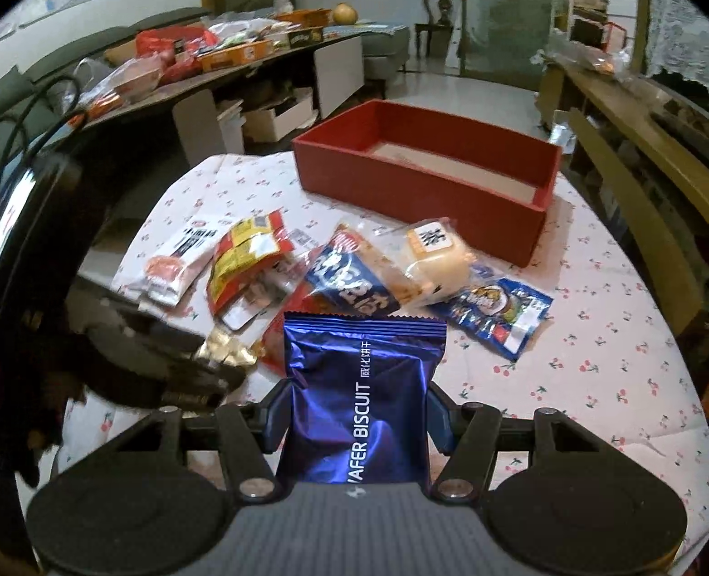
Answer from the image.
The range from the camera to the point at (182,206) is 40cm.
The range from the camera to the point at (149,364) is 13cm.
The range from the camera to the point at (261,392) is 23cm.
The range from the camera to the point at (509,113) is 145cm.
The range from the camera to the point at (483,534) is 4cm.
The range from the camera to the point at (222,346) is 24cm.
